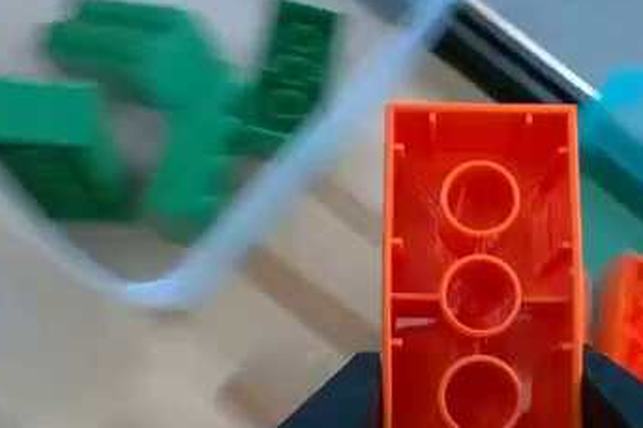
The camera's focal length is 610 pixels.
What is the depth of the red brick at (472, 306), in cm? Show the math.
Actual size ~ 3.1 cm
Endpoints: (385, 305), (587, 309)
Apparent size = sqrt((587 - 385)**2 + (309 - 305)**2) = 202 px
Distance = focal length * actual size / apparent size = 610 * 3.1 / 202 = 9.4 cm
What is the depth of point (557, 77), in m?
0.283
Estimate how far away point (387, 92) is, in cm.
27.8
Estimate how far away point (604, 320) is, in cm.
25.3
